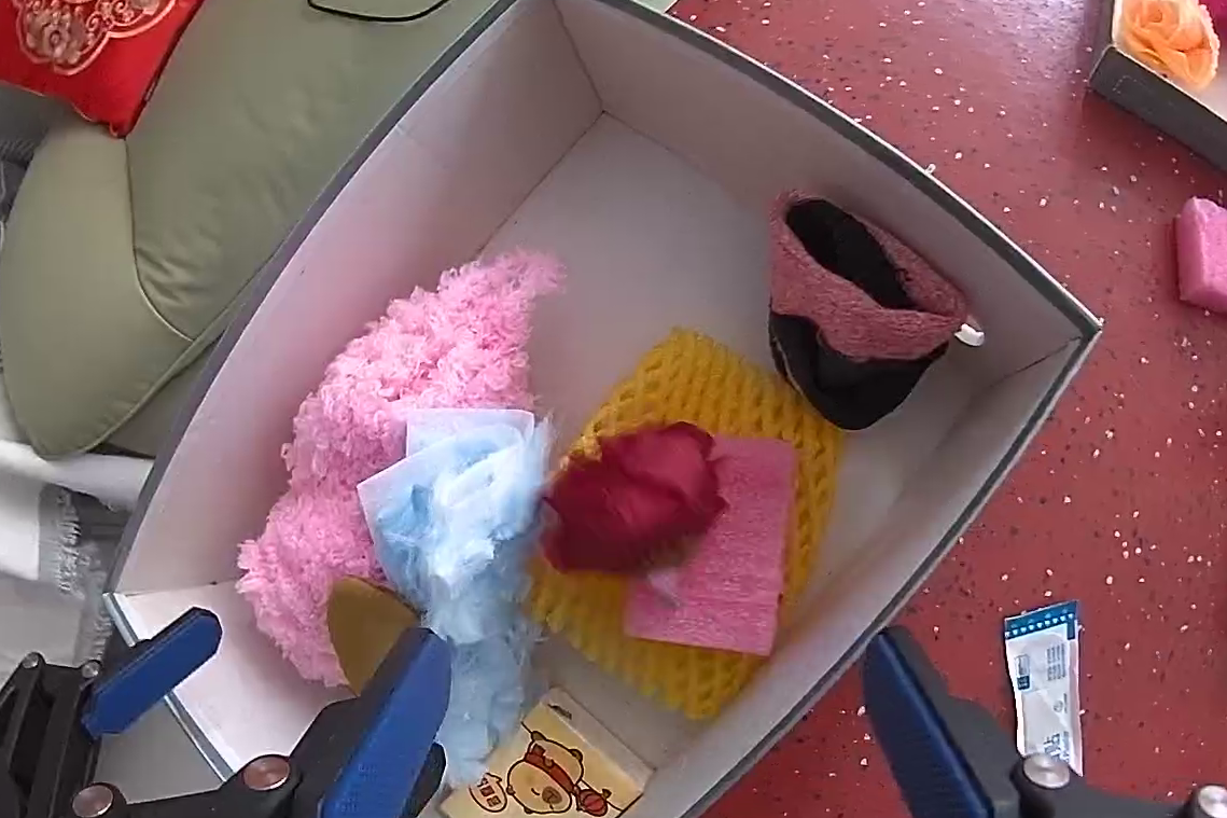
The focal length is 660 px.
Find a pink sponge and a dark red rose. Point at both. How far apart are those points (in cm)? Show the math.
Pink sponge: pixel (735, 562), depth ≈ 20.5 cm
Dark red rose: pixel (631, 496), depth ≈ 18.1 cm
Difference across the image ≈ 3.8 cm
Depth difference = 20.5 - 18.1 = 2.4 cm
Total distance = √(difference across the image² + depth difference²) = √(3.8² + 2.4²) = 4.5 cm
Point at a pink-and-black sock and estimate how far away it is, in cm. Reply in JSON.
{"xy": [853, 312], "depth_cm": 18.0}
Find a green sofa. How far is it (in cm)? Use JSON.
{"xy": [241, 160], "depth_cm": 44.0}
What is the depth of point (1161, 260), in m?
0.22
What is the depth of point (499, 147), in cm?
22.8
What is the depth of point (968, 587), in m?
0.23
